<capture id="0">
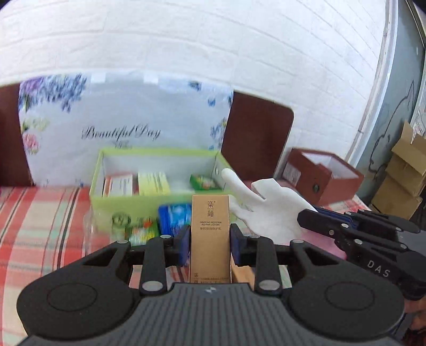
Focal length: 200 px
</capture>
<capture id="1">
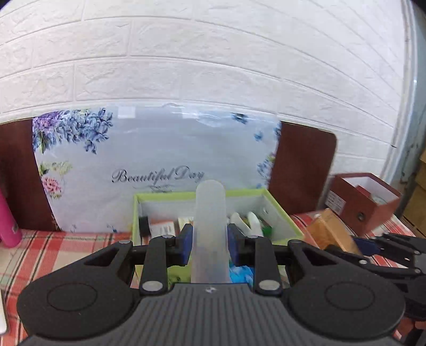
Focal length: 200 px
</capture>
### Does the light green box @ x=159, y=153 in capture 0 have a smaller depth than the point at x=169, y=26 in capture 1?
No

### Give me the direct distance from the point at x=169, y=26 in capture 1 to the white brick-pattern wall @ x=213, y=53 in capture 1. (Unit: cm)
9.2

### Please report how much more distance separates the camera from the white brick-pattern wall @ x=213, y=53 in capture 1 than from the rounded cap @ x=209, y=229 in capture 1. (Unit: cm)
14.6

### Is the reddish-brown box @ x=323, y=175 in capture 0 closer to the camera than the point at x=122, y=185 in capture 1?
No

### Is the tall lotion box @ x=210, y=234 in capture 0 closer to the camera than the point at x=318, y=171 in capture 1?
Yes

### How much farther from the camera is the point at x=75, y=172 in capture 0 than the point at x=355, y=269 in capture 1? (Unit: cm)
32.2

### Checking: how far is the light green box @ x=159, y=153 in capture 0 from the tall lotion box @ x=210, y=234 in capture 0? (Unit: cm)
33.0

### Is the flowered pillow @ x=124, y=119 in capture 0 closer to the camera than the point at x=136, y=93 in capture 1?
No

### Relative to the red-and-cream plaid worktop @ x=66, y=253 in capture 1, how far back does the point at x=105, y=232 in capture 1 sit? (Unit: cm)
8.2

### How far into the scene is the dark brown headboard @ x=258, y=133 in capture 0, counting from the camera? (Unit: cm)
50.1

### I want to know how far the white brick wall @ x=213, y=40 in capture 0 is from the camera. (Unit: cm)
34.8

